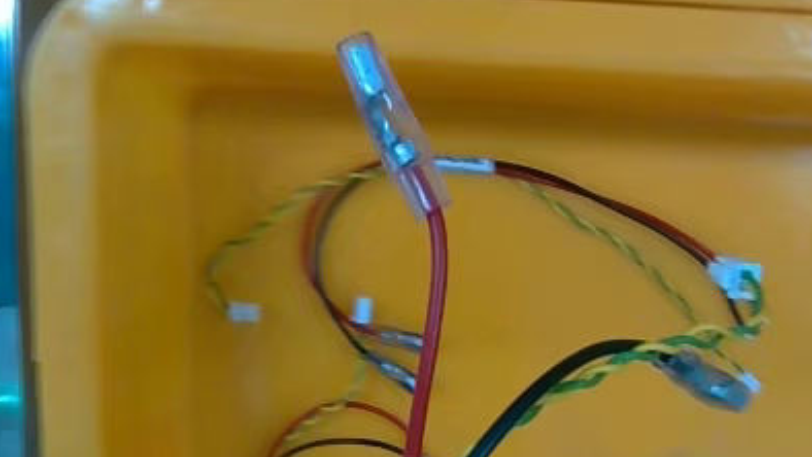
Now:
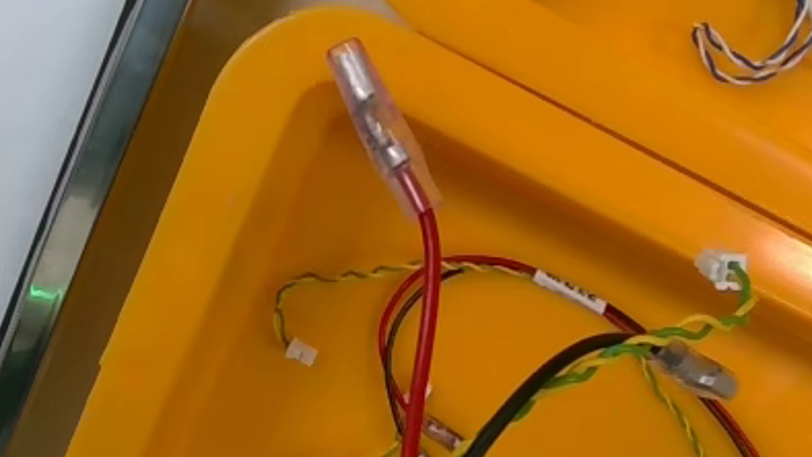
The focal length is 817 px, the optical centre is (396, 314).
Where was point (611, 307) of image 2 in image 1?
[501, 164]
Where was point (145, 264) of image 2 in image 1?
[33, 258]
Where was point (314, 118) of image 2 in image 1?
[120, 84]
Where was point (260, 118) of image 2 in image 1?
[69, 99]
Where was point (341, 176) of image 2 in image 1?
[217, 146]
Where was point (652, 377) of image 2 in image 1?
[565, 210]
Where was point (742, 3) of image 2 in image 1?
out of view
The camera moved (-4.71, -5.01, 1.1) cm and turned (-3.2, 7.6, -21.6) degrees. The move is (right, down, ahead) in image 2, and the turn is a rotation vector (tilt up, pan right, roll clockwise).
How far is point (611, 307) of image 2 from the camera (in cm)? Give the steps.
Match in image 1: (501, 164)
Lens distortion: small
Corrected for the turn = (501, 164) rotated by (3.2, -7.6, 21.6) degrees = (451, 149)
Shift in x = 451 - 611 = -160 px
Pixels from centre = 451 - 396 = 55 px
Depth = (focal length × move right - pixels from centre × move ahead) / shift = (817 × (-4.71) - 55 × 1.1) / (-160) = (-3848.07 - 60.5) / (-160) = -3908.57 / (-160) = 24.4 cm
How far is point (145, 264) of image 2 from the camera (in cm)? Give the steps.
Match in image 1: (33, 258)
Lens distortion: small
Corrected for the turn = (33, 258) rotated by (3.2, -7.6, 21.6) degrees = (-48, 46)
Shift in y = 46 - 264 = -218 px
Pixels from centre = 46 - 314 = -268 px
Depth = (focal length × move down - pixels from centre × move ahead) / shift = (817 × (-5.01) - (-268) × 1.1) / (-218) = (-4093.17 - (-294.8)) / (-218) = -3798.37 / (-218) = 17.4 cm
